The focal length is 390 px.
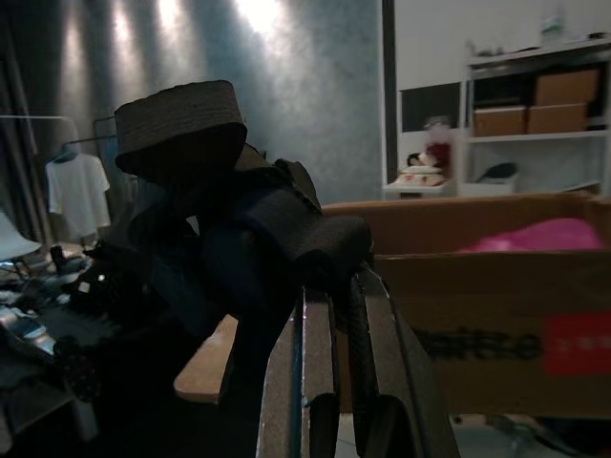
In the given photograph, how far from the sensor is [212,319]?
0.13 m

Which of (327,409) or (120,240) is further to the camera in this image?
(120,240)

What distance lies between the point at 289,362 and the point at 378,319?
0.02 m

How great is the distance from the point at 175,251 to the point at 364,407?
3.47 inches

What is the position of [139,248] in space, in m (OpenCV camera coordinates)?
(-0.060, 0.009, 0.143)

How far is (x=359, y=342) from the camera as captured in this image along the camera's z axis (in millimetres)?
81

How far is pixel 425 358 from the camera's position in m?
0.08

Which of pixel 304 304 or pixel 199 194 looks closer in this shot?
pixel 304 304

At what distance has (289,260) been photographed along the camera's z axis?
0.11 m

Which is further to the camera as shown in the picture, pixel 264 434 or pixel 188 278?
pixel 188 278

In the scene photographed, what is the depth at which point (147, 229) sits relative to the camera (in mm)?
134

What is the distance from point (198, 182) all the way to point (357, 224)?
0.175ft

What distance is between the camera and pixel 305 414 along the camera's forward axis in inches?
2.55

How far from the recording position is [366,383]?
0.07m

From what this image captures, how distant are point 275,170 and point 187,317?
0.06 metres

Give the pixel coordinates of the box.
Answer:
(495, 286)

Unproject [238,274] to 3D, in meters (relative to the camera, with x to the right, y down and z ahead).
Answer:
(-0.020, 0.016, 0.118)

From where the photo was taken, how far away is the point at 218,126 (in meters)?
0.12
